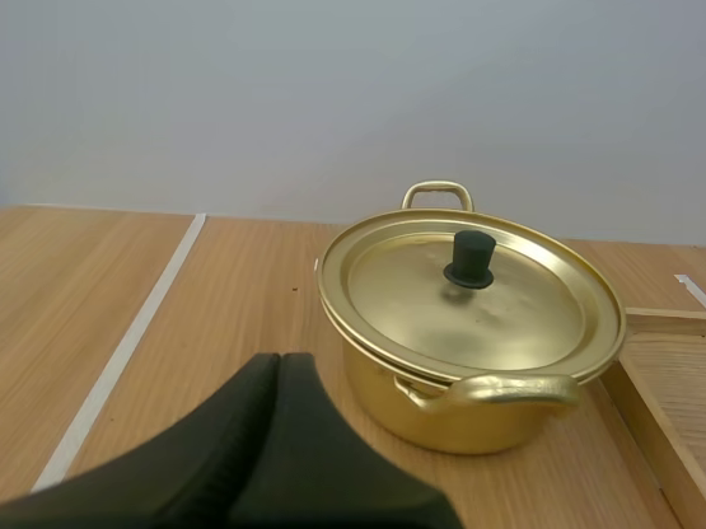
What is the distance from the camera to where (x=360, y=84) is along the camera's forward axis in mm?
423

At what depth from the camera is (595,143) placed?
44.5cm

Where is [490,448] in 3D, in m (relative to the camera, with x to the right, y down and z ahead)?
(0.072, 0.097, 0.260)

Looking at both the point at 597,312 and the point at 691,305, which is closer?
the point at 597,312

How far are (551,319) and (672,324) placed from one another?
0.519ft

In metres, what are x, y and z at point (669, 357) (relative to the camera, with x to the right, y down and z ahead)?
(0.214, 0.063, 0.337)

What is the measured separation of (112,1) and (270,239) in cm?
23.3

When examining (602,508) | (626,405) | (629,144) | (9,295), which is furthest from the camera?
(629,144)

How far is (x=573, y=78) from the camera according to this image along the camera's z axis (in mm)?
416

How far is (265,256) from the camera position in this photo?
0.434m

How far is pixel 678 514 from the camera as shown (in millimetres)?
247

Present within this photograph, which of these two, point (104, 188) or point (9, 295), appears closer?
point (9, 295)

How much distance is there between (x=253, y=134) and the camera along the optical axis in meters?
0.447

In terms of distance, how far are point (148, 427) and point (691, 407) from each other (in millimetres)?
318

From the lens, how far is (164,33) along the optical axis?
40.3cm

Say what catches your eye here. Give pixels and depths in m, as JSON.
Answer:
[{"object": "pot", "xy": [435, 405], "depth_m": 0.221}]

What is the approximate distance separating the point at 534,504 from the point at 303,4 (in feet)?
1.246

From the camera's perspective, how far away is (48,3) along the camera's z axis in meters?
0.391
